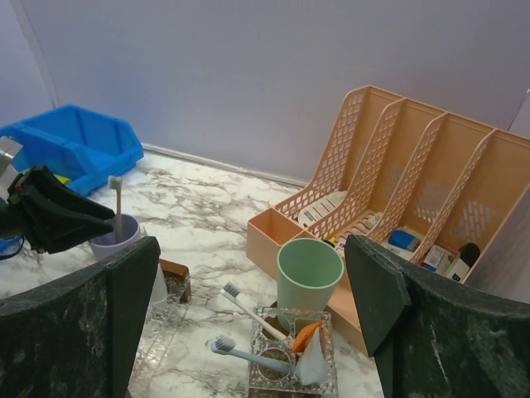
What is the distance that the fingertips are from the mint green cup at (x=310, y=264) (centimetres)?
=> Roughly 34.3 centimetres.
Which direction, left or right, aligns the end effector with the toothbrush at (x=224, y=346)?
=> My answer: left.
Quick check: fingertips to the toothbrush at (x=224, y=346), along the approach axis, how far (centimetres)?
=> Approx. 0.7 centimetres.
